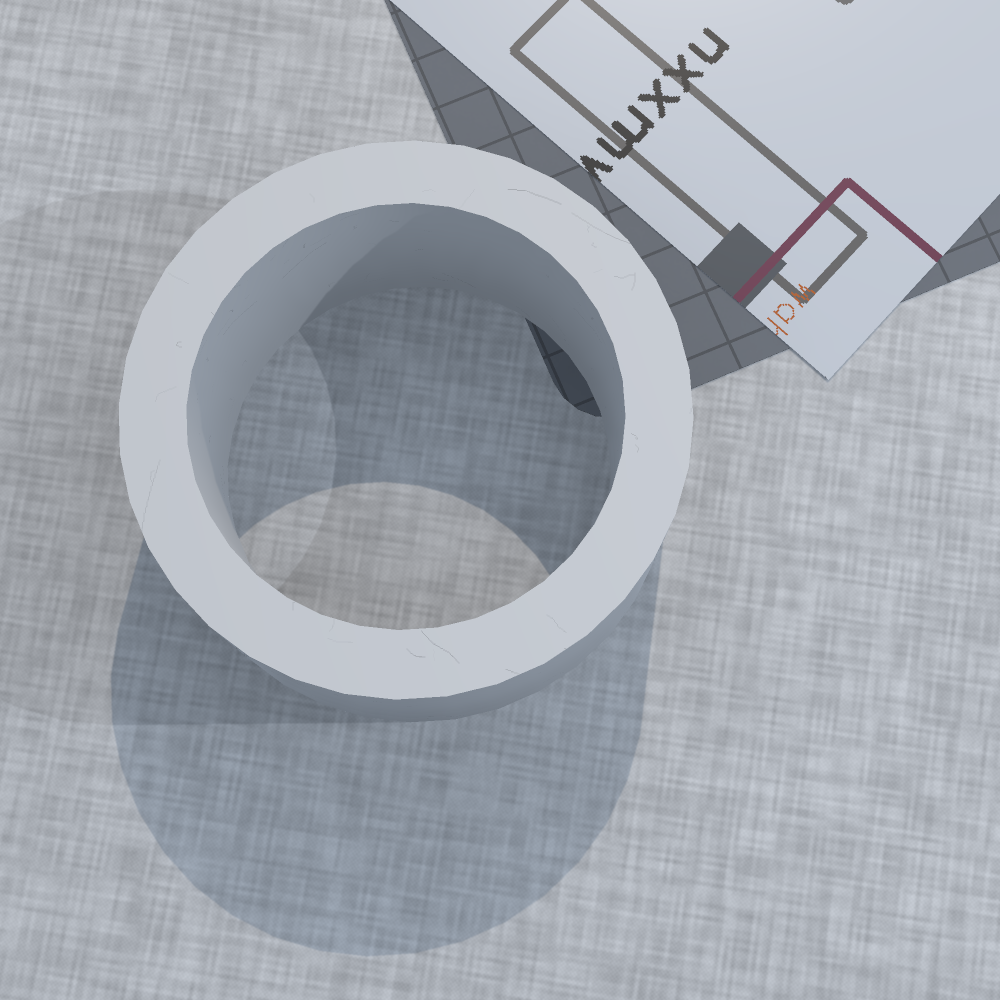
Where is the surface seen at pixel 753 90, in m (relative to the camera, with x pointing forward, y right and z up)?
(0.384, 0.052, 0.084)

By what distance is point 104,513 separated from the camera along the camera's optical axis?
0.368 meters

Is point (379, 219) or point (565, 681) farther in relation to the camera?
point (565, 681)

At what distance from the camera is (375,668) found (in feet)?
1.027

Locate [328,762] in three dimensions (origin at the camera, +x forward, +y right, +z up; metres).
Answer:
(0.358, -0.033, -0.051)

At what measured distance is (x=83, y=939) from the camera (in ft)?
1.154

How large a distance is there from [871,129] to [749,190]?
2.9 centimetres

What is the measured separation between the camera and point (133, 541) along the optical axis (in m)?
0.367

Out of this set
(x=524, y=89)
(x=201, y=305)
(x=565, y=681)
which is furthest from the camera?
(x=524, y=89)

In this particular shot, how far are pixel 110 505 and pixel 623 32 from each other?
143 mm

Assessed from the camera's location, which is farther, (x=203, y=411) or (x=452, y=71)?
(x=452, y=71)

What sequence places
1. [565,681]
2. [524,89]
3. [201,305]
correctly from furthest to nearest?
[524,89] > [565,681] > [201,305]

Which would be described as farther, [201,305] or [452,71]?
[452,71]

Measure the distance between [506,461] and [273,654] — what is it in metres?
0.076

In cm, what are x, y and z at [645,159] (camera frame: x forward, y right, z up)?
(38.1, 3.0, 7.0)

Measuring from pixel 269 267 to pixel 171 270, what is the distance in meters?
0.018

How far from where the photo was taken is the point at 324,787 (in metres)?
0.357

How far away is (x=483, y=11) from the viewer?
38.8 cm

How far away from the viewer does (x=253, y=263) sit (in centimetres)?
32.7

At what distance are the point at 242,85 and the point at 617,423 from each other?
11.3 centimetres

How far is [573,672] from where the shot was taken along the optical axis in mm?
361

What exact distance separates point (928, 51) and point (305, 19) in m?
0.130

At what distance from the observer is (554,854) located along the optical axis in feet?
1.162
